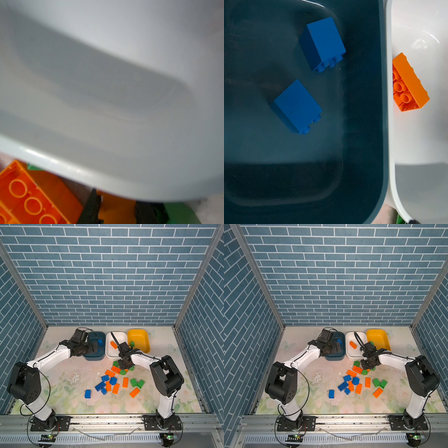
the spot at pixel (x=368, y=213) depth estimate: 7in
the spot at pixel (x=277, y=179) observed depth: 8in
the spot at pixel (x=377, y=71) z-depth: 8in
